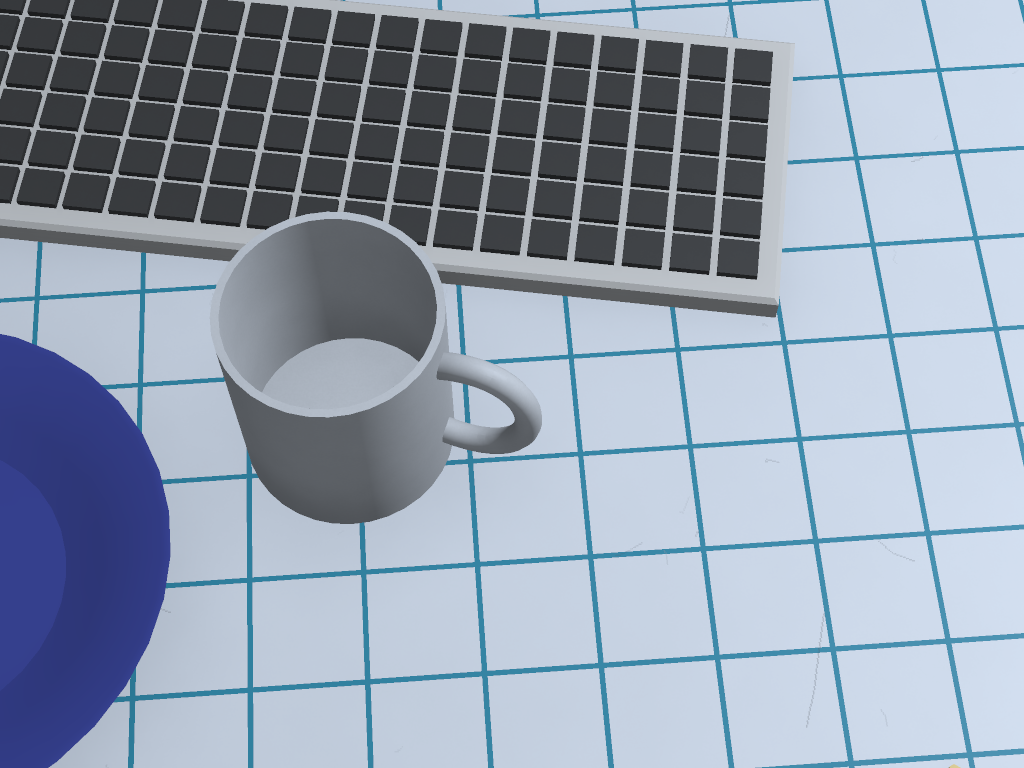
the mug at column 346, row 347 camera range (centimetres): 71.5
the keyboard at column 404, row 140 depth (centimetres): 74.5
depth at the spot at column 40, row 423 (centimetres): 69.2
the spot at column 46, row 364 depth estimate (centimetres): 69.2
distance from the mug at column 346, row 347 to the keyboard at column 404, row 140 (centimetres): 9.3
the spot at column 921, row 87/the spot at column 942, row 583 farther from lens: spot at column 921, row 87
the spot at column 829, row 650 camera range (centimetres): 66.1
